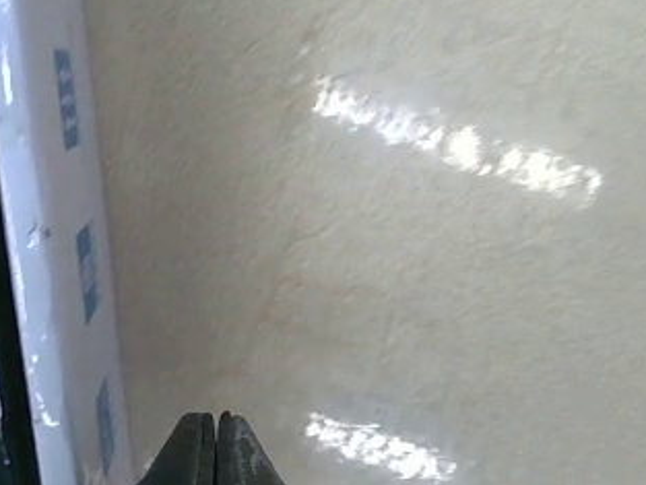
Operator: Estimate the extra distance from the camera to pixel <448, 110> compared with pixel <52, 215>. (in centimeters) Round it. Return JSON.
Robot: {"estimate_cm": 6}
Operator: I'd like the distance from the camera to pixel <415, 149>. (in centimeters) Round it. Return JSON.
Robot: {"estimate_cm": 17}
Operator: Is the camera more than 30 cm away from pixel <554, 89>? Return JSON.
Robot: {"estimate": false}
